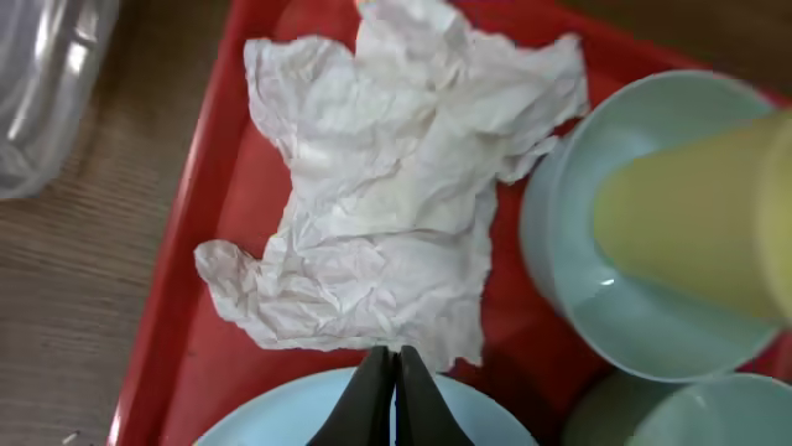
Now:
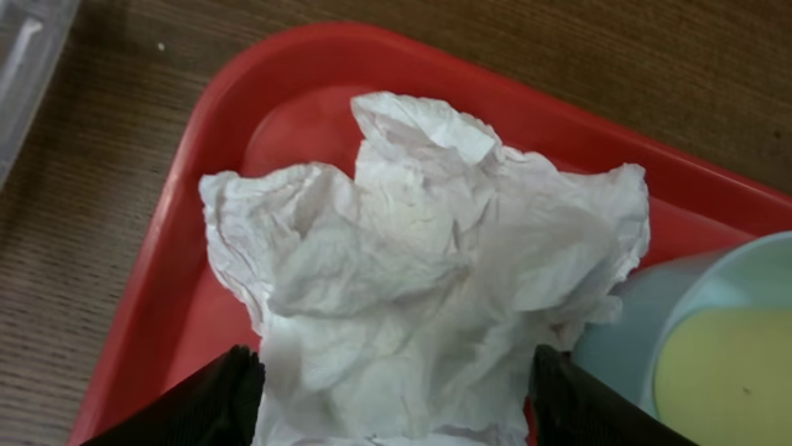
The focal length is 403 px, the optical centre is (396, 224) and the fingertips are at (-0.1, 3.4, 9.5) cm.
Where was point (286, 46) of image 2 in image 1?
out of view
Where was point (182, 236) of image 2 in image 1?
[230, 98]
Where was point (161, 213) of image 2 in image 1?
[214, 83]
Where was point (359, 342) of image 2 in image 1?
[361, 167]
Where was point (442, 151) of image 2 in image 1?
[421, 29]
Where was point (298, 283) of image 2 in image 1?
[318, 105]
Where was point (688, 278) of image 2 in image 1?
[591, 120]
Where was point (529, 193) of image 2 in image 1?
[490, 63]
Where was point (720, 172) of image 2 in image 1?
[645, 45]
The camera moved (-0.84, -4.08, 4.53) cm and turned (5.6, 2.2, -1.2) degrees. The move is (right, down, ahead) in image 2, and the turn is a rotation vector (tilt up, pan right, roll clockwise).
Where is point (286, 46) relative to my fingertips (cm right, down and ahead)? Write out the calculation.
Same point in image 1: out of view, so can't triangulate
Depth by eye ≈ 11.8 cm
Right of the camera = (x - centre x) * depth / focal length = (286 - 396) * 11.8 / 403 = -3.2 cm
Down from the camera = (y - centre y) * depth / focal length = (46 - 224) * 11.8 / 403 = -5.2 cm
Offset = (right, down, depth) - fingertips = (-3.2, -5.2, 11.8) - (-0.1, 3.4, 9.5) = (-3.1, -8.6, 2.3) cm
Between the fingers? no
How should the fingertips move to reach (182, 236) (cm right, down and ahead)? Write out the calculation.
Same point in image 1: (230, 98)
Lens distortion: small
Corrected for the turn = (230, 98) rotated by (-5.6, -2.2, 1.2) degrees = (218, 135)
Shift in y = 135 - 236 = -101 px
Pixels from centre = 135 - 224 = -89 px
Depth = (focal length * move down - pixels from centre * move ahead) / shift = (403 * (-4.08) - (-89) * 4.53) / (-101) = (-1644.24 - (-403.17)) / (-101) = -1241.07 / (-101) = 12.3 cm
Right of the camera = (x - centre x) * depth / focal length = (182 - 396) * 12.3 / 403 = -6.5 cm
Down from the camera = (y - centre y) * depth / focal length = (236 - 224) * 12.3 / 403 = 0.4 cm
Offset = (right, down, depth) - fingertips = (-6.5, 0.4, 12.3) - (-0.1, 3.4, 9.5) = (-6.4, -3.0, 2.8) cm
Between the fingers? no
